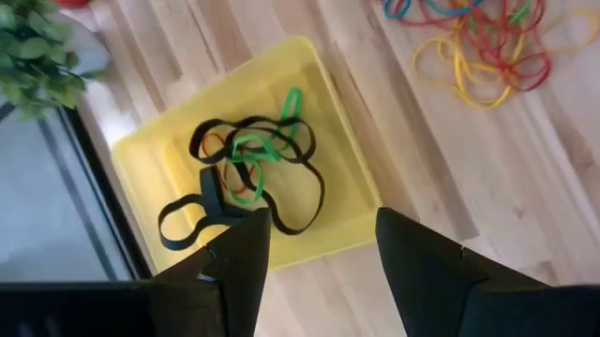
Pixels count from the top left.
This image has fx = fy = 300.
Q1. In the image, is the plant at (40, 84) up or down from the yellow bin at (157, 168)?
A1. Up.

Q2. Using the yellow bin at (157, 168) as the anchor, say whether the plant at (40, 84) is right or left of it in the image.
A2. Left.

